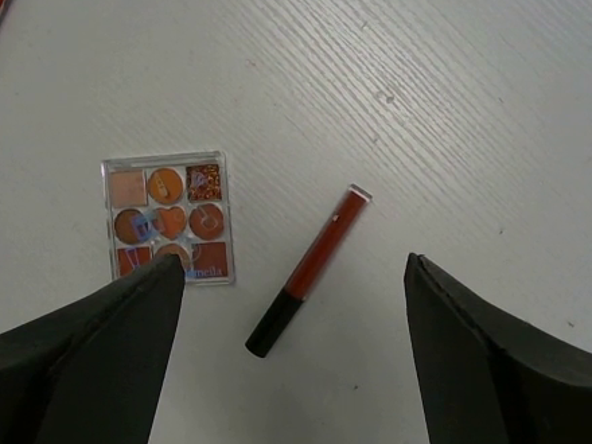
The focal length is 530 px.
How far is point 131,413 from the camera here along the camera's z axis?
0.373 ft

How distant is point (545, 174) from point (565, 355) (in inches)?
8.49

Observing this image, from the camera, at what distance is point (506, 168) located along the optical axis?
0.272 metres

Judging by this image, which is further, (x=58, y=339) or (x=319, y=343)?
(x=319, y=343)

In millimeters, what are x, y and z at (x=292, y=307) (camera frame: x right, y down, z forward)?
(-1, 45, 280)

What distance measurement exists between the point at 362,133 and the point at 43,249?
18.8cm

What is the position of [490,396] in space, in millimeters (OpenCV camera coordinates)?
(30, 27, 81)

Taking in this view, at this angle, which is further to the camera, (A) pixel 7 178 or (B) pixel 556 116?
(A) pixel 7 178

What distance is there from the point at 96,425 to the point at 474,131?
234 mm

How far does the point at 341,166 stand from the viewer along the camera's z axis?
28.0 centimetres

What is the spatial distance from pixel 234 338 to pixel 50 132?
0.153m

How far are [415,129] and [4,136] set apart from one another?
0.741 feet

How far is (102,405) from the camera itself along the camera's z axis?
99mm

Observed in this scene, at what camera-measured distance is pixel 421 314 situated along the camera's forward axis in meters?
0.132

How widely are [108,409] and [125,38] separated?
0.235 meters

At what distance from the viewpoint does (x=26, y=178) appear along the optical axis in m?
0.297

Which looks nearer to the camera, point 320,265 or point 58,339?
point 58,339

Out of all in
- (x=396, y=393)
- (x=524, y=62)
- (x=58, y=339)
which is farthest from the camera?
(x=396, y=393)

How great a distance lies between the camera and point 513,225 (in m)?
0.274

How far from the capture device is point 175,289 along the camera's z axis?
14.8 centimetres

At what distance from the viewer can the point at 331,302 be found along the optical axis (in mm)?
287

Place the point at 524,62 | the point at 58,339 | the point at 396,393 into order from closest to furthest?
the point at 58,339
the point at 524,62
the point at 396,393

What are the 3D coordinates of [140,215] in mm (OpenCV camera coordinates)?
(-84, -3, 290)
